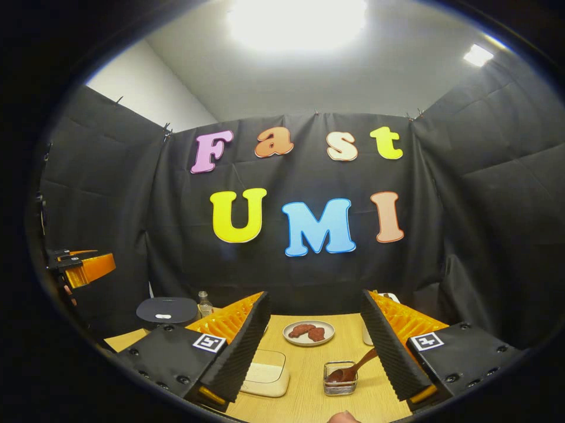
* **pixel (x=213, y=155) depth beyond pixel (x=324, y=266) (millimeters):** 257
* **far object pixel (x=254, y=111) vs pixel (x=259, y=198):** pixel (x=254, y=111)
* **camera depth of pixel (x=232, y=210) (millimeters):** 1068
* **sensor-to-pixel (x=434, y=339) distance (millimeters):** 43
* **range to pixel (x=243, y=324) (millimeters):** 91
* **straight-line distance pixel (x=232, y=210) to pixel (x=254, y=111) (millimeters):** 2692
* **pixel (x=434, y=339) / pixel (x=324, y=266) distance (millimeters):** 951
